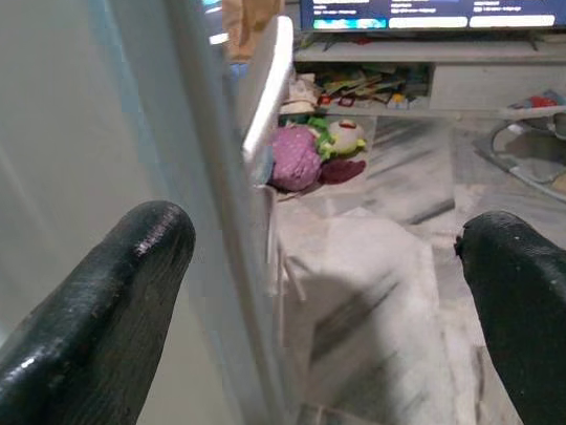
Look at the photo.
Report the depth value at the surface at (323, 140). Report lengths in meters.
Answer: Maybe 1.52 metres.
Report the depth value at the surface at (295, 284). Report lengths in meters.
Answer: Maybe 1.08 metres.
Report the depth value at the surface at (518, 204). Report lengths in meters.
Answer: Maybe 1.29 metres.
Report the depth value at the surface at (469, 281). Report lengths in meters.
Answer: Maybe 0.10 metres.
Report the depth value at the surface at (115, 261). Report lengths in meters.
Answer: Maybe 0.07 metres.
